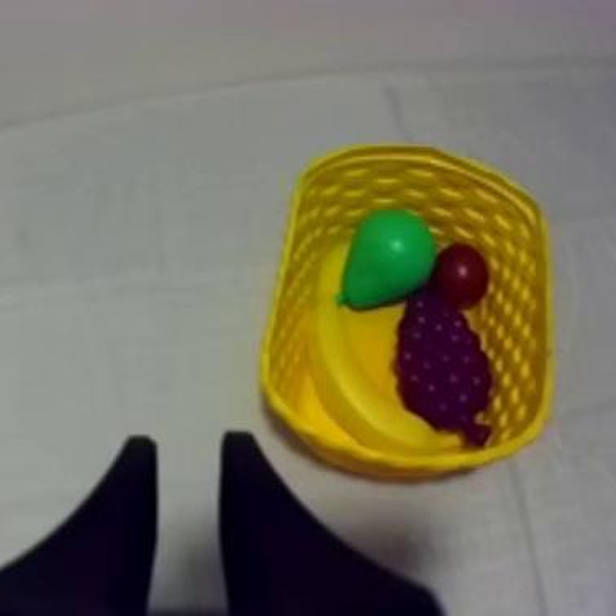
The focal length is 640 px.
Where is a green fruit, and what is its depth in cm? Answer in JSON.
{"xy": [392, 256], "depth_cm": 44.1}
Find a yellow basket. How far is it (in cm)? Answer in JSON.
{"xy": [475, 208], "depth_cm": 44.0}
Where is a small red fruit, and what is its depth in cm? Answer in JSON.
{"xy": [461, 274], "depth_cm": 43.9}
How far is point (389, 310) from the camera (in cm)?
47.1
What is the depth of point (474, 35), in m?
0.57
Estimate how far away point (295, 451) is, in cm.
43.5
